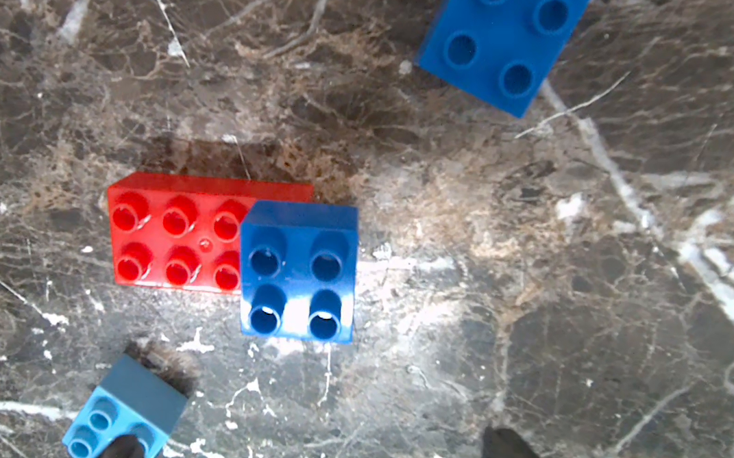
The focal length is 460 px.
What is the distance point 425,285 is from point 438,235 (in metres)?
0.018

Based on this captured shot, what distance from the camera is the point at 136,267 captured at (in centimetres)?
14.3

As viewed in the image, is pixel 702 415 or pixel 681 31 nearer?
pixel 681 31

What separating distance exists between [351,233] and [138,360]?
0.380 feet

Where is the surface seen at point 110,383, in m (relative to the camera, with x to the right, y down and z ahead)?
(-0.096, 0.053, 0.165)

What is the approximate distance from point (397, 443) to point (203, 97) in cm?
14.4

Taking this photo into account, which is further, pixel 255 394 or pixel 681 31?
pixel 255 394

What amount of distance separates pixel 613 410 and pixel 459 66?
0.136m

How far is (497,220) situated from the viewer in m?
0.160

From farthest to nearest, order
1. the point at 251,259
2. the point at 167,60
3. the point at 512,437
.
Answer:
the point at 167,60, the point at 251,259, the point at 512,437

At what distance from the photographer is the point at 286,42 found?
0.140 m

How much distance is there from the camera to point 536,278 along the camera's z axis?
0.549ft

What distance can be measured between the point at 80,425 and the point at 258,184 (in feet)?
0.362

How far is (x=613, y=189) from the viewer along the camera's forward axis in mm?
157

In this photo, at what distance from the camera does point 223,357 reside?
17.9 cm

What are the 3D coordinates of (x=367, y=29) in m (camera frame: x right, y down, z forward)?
(0.000, -0.057, 0.139)

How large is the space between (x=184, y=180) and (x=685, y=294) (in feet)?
0.564

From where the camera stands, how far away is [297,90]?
14.5cm

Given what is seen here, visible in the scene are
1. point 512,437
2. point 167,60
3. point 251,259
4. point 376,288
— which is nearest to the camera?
point 512,437

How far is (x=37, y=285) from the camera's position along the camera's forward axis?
0.168 meters

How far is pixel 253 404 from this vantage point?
0.611ft

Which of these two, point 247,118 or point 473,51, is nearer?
point 473,51

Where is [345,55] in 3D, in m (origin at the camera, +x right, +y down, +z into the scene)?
(-0.007, -0.051, 0.142)
